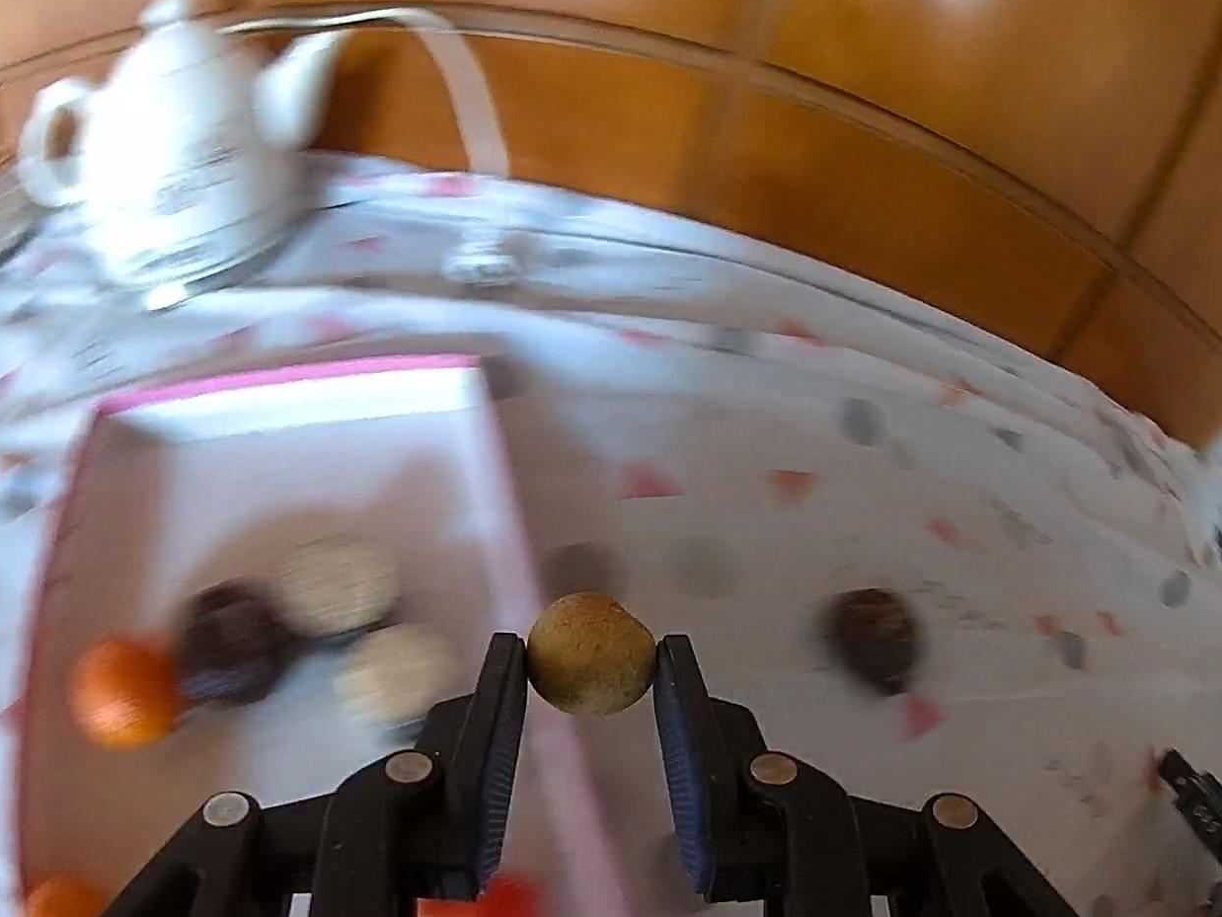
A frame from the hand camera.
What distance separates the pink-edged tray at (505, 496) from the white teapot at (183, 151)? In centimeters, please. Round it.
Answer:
I get 28 centimeters.
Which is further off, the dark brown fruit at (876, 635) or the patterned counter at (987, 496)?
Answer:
The farther one is the patterned counter.
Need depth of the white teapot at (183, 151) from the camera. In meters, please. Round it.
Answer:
The white teapot at (183, 151) sits about 0.24 meters away.
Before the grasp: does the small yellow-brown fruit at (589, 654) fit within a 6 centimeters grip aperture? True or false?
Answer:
true
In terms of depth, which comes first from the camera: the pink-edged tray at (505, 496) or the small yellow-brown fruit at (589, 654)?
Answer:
Going with the small yellow-brown fruit.
